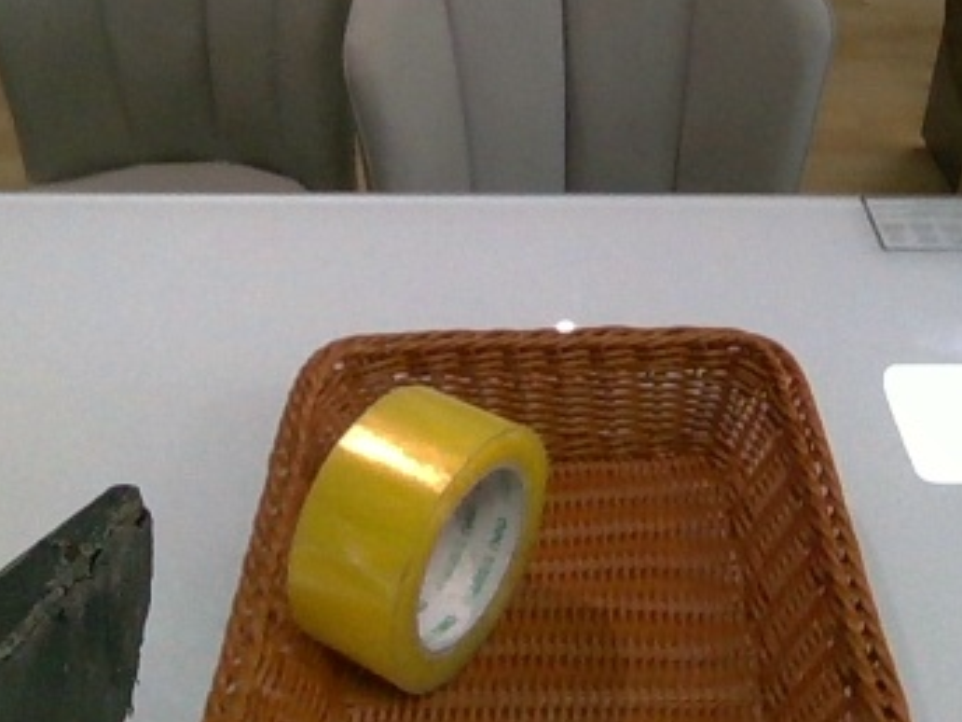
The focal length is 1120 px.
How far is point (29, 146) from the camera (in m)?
1.425
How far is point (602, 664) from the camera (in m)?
0.477
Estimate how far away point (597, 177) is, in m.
1.183
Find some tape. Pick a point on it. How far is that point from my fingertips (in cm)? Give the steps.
Where the fingertips would meet: pixel (607, 523), depth ≈ 10.0 cm
Tape: pixel (423, 505), depth ≈ 41.8 cm
Forward = object depth - fingertip depth = 41.8 - 10.0 = 31.8 cm
Right of the fingertips ≈ -4.4 cm
Down from the fingertips ≈ 6.4 cm
Straight-line distance = √(forward² + right² + down²) = √(31.8² + (-4.4)² + 6.4²) = 32.7 cm
